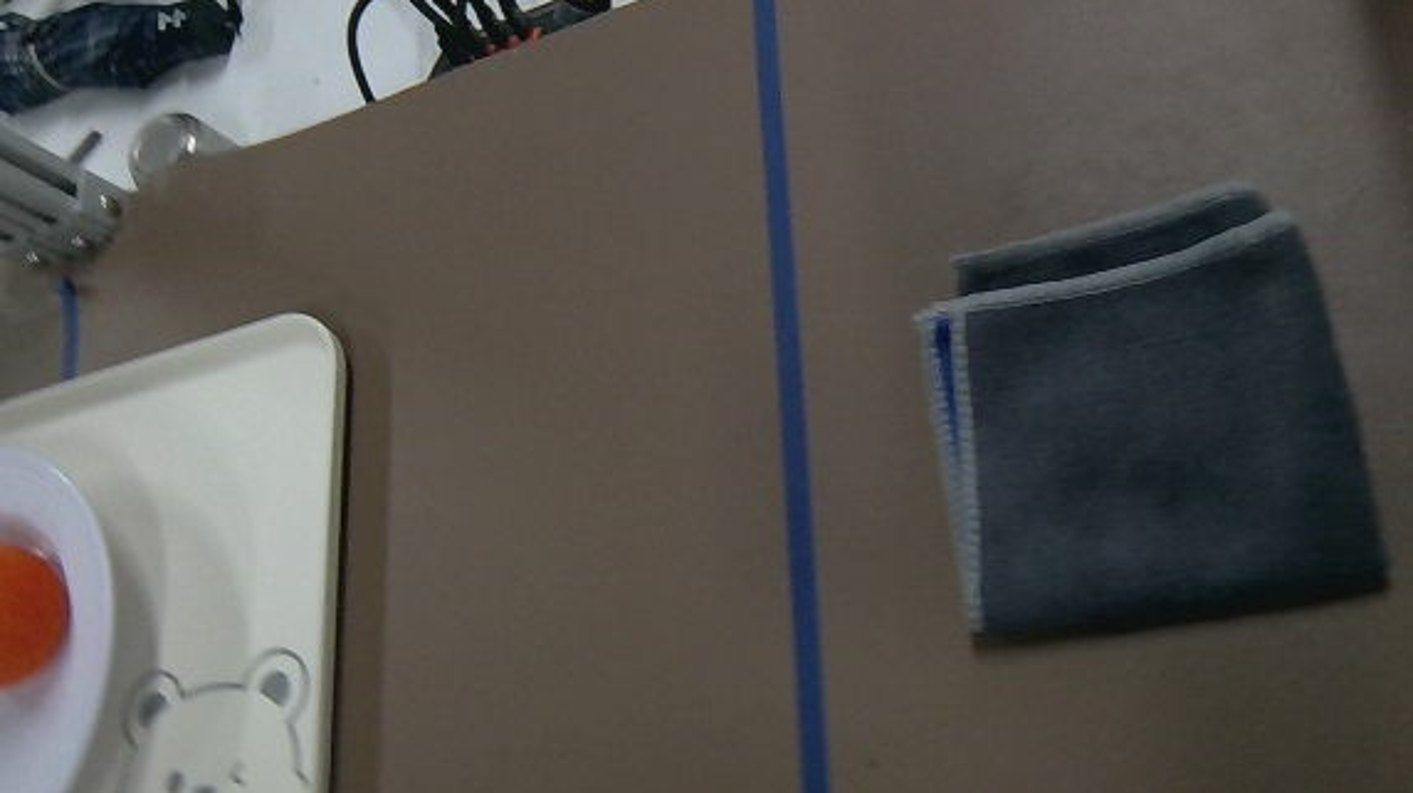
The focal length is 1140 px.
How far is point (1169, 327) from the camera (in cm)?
36.9
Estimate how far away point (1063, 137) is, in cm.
40.9
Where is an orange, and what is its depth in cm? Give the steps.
Position in the image: (35, 606)
Edges: (34, 554), (34, 673)
Apparent span = 673 - 554 = 119 px
True span ≈ 5.4 cm
Depth = focal length · true span / apparent span = 1140 · 5.4 / 119 = 51.7 cm
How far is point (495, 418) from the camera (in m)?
0.476
